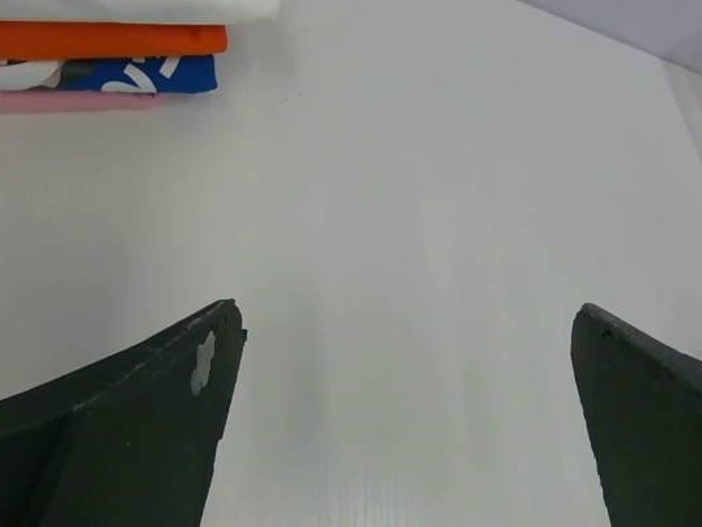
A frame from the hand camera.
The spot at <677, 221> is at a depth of 550 mm.
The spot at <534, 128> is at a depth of 516 mm.
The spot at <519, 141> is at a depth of 502 mm.
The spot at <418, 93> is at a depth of 475 mm.
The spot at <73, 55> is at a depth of 315 mm.
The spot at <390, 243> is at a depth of 405 mm.
